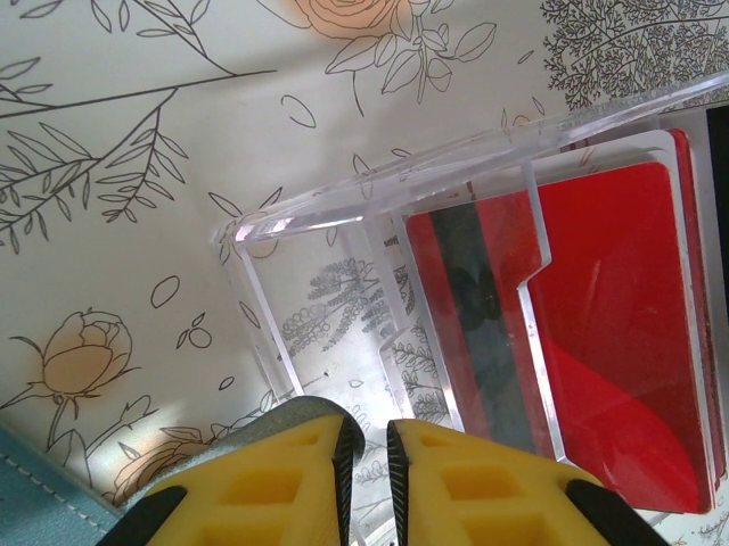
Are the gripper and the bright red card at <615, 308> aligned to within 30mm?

No.

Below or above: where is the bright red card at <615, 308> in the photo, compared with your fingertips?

Above.

